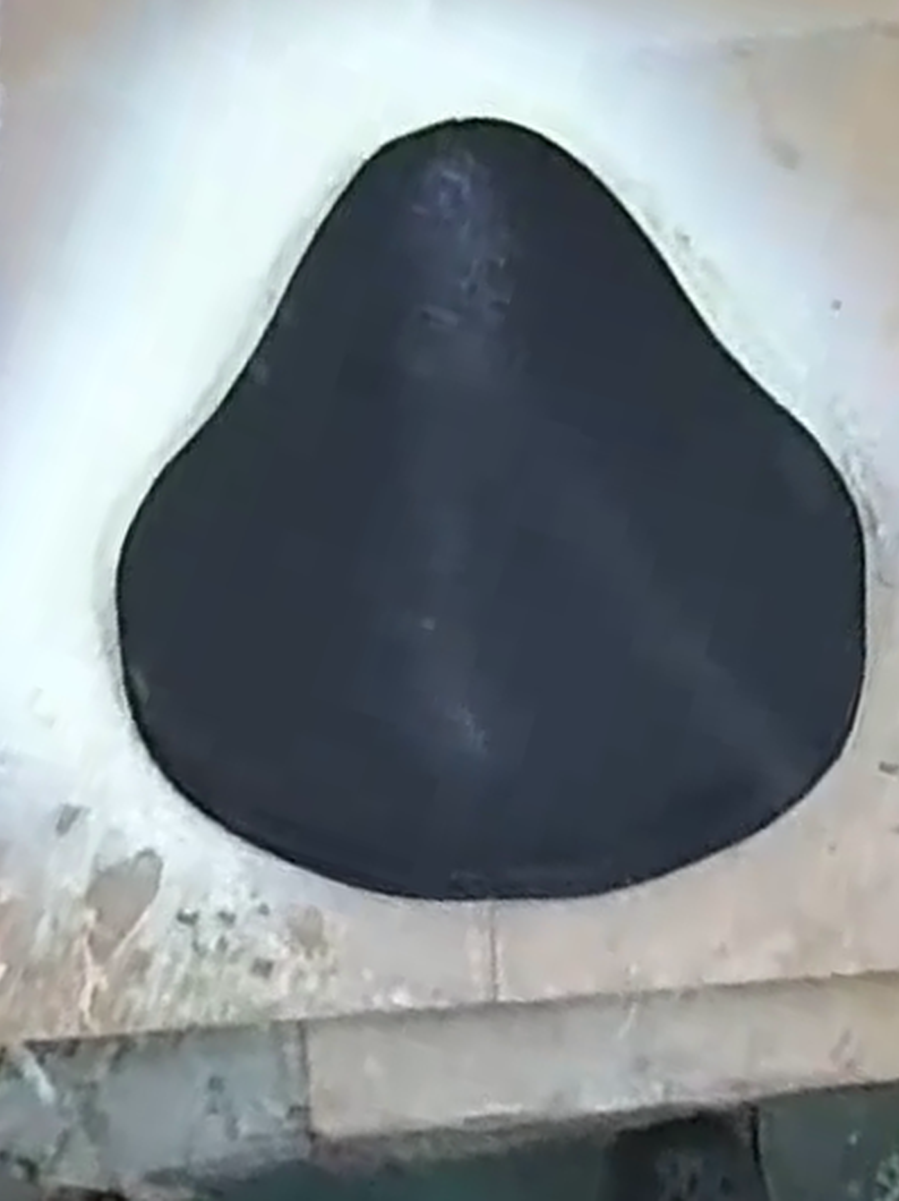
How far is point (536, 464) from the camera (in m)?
0.622
